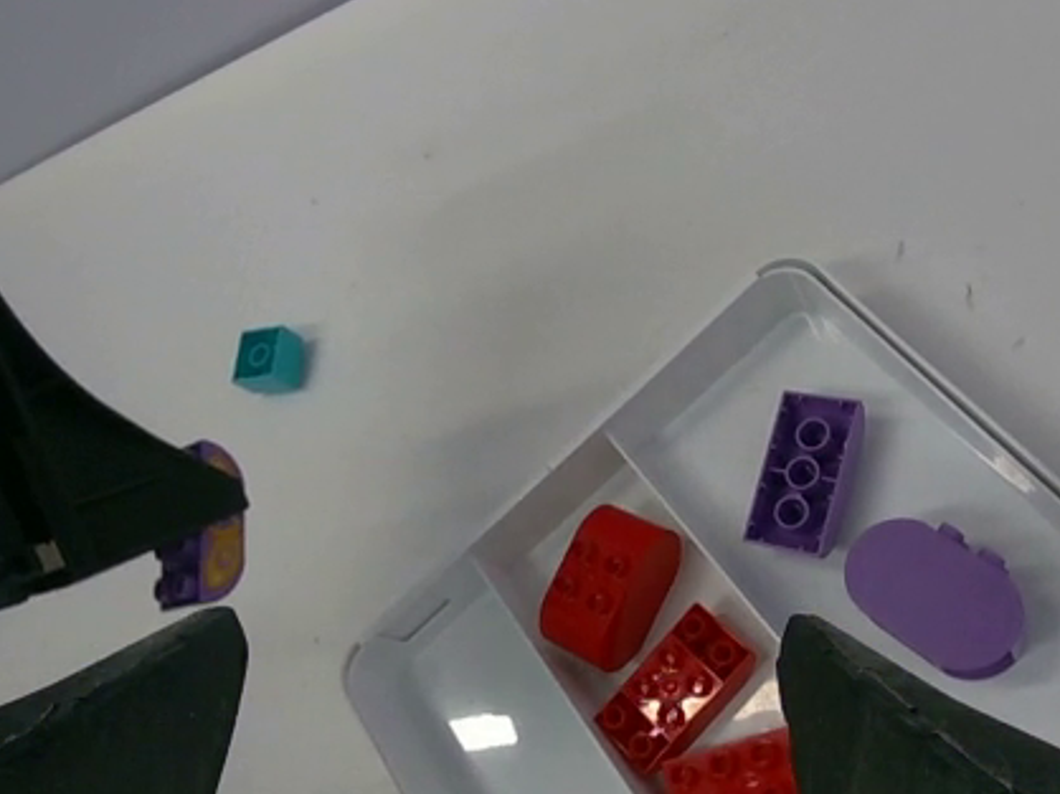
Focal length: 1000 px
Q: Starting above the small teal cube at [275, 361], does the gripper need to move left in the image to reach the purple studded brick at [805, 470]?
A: no
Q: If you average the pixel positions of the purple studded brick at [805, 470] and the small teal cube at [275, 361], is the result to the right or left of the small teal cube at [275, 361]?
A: right
